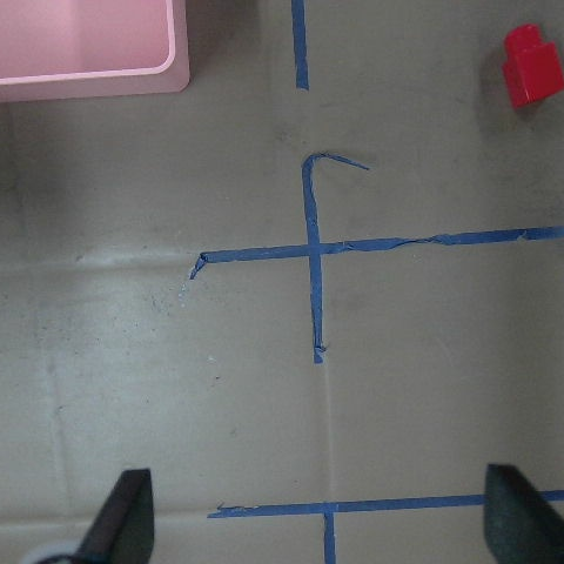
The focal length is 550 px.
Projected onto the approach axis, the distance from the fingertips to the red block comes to 28.1 cm.
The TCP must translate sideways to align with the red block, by 18.5 cm to the right.
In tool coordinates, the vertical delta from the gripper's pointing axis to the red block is 19.0 cm up.
